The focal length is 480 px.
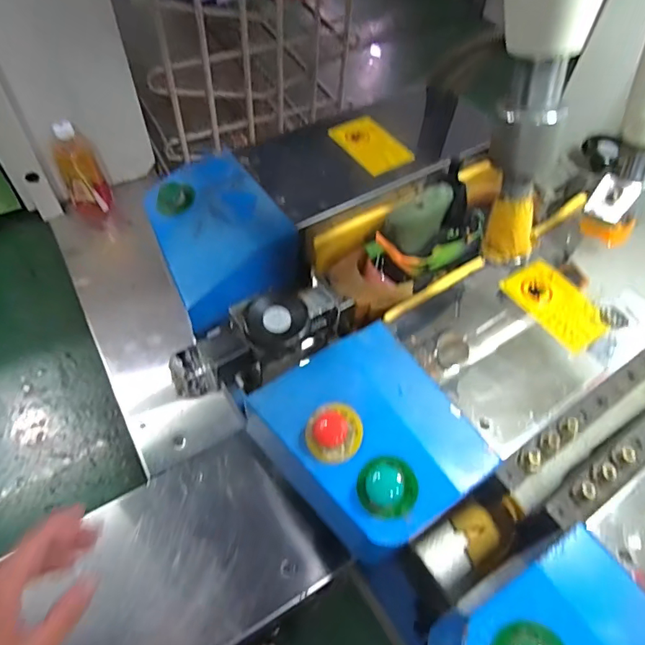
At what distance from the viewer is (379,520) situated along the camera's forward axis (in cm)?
45.0

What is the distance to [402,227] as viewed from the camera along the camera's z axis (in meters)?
0.586

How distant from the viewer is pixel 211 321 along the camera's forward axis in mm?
613

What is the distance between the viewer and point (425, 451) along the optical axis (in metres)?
0.473

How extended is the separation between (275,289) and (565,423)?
38.7cm

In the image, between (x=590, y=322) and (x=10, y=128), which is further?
(x=10, y=128)

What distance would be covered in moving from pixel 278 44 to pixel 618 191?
100.8cm

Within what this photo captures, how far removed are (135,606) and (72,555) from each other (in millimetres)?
242

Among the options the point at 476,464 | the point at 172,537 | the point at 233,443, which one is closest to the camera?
the point at 476,464

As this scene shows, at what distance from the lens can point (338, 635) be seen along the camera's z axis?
1.162 m

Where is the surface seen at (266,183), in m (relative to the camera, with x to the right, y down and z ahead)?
(-0.078, -0.194, 0.671)

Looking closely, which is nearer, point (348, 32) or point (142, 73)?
point (142, 73)

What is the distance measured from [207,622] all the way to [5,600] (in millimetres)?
325

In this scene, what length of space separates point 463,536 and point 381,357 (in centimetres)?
35.7

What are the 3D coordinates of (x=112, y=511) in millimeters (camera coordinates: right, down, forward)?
(-283, 256, 648)

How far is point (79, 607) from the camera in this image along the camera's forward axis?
35.5cm

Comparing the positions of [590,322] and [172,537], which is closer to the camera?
[590,322]

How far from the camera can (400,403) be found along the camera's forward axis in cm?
49.6

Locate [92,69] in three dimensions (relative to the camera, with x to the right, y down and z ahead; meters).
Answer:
(-0.394, -0.434, 0.821)

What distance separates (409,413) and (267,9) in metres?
1.166

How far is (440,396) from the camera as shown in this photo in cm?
50.0

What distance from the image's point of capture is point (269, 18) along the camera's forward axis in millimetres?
1233

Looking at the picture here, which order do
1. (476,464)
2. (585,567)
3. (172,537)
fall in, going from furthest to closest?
(172,537) → (476,464) → (585,567)
